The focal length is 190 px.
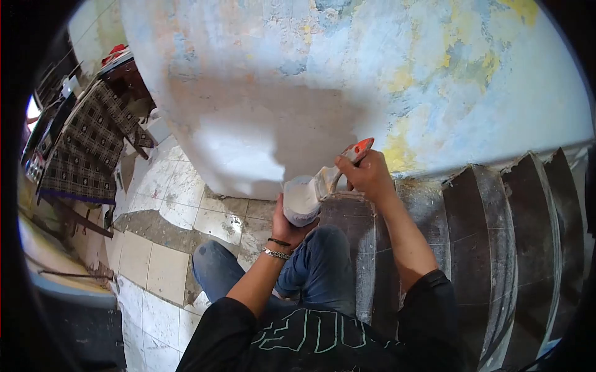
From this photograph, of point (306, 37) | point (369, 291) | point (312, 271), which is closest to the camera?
point (306, 37)

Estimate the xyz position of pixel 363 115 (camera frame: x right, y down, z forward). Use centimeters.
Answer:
(13.7, -17.9, 43.8)

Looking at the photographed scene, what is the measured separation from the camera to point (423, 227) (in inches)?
23.31

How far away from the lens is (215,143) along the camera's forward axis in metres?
0.610

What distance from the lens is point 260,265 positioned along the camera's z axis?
381 millimetres

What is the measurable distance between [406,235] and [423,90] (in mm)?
323

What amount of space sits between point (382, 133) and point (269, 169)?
1.478 feet

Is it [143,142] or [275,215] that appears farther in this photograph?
[143,142]

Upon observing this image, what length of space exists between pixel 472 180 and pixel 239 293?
79.5cm

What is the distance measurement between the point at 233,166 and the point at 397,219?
0.666m

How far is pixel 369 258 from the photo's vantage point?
72.6 centimetres

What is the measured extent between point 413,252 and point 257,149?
549 mm

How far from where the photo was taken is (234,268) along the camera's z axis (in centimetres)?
48.1

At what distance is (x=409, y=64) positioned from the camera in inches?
11.51

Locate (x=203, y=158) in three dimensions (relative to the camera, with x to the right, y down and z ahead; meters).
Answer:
(-0.438, -0.120, 0.708)

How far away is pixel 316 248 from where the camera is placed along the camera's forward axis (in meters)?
0.540

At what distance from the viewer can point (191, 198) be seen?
101.1cm

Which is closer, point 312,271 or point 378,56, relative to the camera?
point 378,56

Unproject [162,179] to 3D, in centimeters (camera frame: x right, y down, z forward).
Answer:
(-101.5, -5.8, 104.7)

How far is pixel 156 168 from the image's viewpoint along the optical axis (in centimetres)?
108.7

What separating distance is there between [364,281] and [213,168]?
807mm

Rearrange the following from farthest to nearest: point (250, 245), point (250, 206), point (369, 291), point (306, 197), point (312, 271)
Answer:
point (250, 206) > point (250, 245) > point (369, 291) > point (312, 271) > point (306, 197)

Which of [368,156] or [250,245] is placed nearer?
[368,156]
